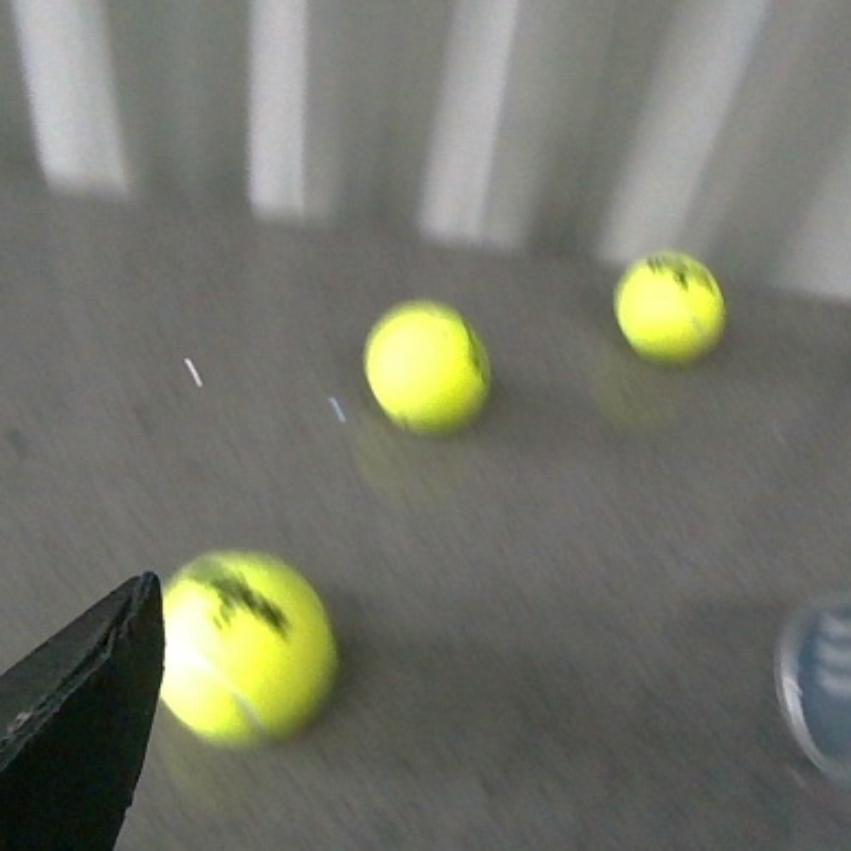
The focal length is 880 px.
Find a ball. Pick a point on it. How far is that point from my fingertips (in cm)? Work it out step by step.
Where the fingertips would meet: pixel (511, 613), depth ≈ 10.2 cm
Ball: pixel (251, 651), depth ≈ 30.5 cm
Ahead = object depth - fingertip depth = 30.5 - 10.2 = 20.3 cm
Right of the fingertips ≈ -7.3 cm
Down from the fingertips ≈ 5.6 cm
Total distance = √(ahead² + right² + down²) = √(20.3² + (-7.3)² + 5.6²) = 22.3 cm
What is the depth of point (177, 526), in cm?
41.5
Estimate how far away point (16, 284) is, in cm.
53.7
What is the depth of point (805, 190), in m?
0.66
